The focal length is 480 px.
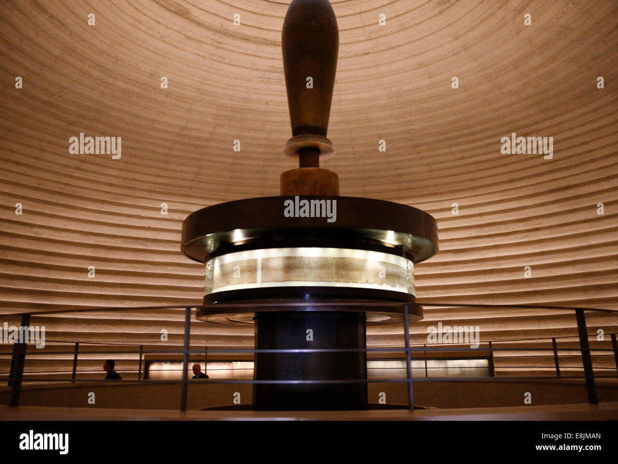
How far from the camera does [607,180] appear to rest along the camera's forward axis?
7.93 m

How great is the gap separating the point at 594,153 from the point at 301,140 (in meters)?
5.89

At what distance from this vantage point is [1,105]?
320 inches

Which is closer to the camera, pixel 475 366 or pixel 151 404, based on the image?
pixel 151 404

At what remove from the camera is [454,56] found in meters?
9.56

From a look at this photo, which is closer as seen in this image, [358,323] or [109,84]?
[358,323]

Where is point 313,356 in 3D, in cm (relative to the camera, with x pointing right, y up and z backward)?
(4, -107, -418)

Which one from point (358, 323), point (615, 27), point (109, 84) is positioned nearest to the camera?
point (358, 323)

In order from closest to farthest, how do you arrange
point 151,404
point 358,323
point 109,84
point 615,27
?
point 358,323, point 151,404, point 615,27, point 109,84

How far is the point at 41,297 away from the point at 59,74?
13.1ft

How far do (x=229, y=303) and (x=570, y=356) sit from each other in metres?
5.89

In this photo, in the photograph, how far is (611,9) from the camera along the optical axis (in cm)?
773

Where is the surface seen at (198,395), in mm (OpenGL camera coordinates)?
(-1522, -2243, -6637)

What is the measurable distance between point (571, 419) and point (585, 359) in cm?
70

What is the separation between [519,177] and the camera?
29.9ft

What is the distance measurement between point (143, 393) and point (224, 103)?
6.32 metres

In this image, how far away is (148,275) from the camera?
8937 millimetres

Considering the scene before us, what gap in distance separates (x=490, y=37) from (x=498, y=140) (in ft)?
6.35

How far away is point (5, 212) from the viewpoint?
7.82 meters

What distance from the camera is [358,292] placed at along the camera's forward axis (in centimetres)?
419

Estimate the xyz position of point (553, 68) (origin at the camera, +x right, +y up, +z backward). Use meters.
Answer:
(4.41, 2.95, -8.71)

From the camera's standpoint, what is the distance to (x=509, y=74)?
9233 millimetres

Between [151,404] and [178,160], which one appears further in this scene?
[178,160]
